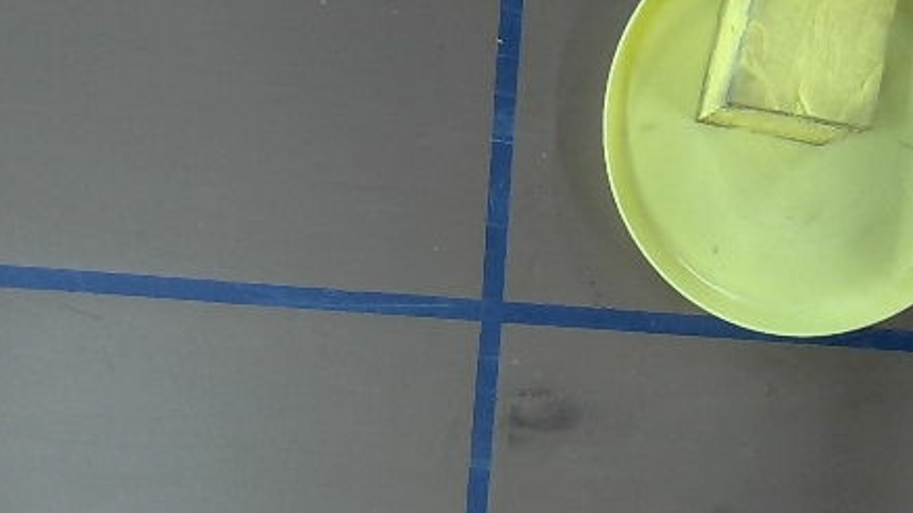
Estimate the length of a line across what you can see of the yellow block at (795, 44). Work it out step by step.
Actual size ~ 6.9 cm
Edges: (718, 29), (884, 62)
Apparent size = sqrt((884 - 718)**2 + (62 - 29)**2) = 169 px
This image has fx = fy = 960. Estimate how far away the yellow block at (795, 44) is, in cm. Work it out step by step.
Depth = focal length * actual size / apparent size = 960 * 6.9 / 169 = 39.2 cm
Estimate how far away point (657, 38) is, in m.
0.425
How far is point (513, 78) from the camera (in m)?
0.431
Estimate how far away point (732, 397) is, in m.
0.457
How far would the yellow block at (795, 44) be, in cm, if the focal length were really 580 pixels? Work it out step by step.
Depth = focal length * actual size / apparent size = 580 * 6.9 / 169 = 23.7 cm
